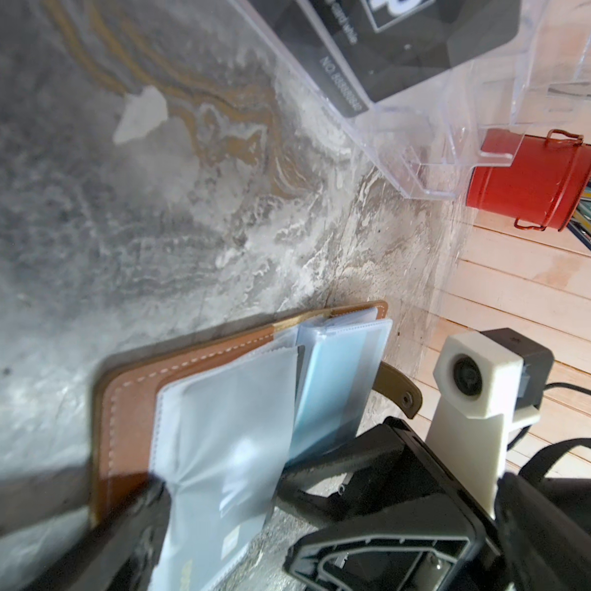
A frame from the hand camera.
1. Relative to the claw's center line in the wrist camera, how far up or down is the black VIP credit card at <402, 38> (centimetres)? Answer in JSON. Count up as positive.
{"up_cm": 10.7}
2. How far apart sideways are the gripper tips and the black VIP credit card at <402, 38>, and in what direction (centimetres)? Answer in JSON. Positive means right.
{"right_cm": 2.1}
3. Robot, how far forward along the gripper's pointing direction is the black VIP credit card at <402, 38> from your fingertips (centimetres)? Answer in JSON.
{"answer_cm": 4.8}
